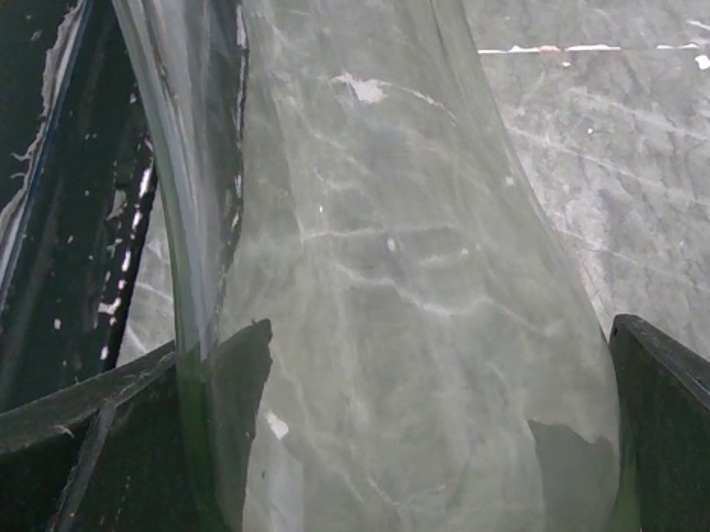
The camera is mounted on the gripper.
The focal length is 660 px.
Which sits further from the lens, pixel 18,366 or pixel 120,531? I'd go with pixel 18,366.
does pixel 153,219 exceed 0.1 m in distance from the camera
(Y/N) Y
Give me the depth of pixel 146,338. Measure in m. A rough figure will do. Its depth is about 0.31 m.
distance camera pixel 93,337
Measure in m. A rough figure will do. Roughly 0.32 m from the viewpoint.
the camera and pixel 116,67 more than 0.15 m apart? (Y/N) Y
How far off is pixel 72,167 from whoever took this picture (m)? A rough figure will do. Its depth is about 0.35 m.
Using depth, how far is pixel 116,67 from pixel 72,167 (m)? A rough figure will do. Approximately 0.06 m.
